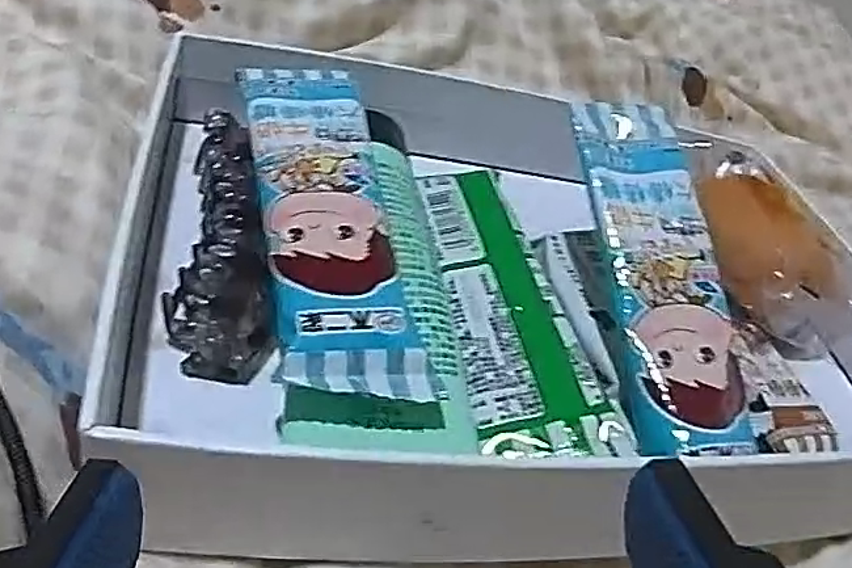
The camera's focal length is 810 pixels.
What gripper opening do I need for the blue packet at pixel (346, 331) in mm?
Around 34 mm
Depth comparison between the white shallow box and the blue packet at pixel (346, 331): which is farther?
The blue packet
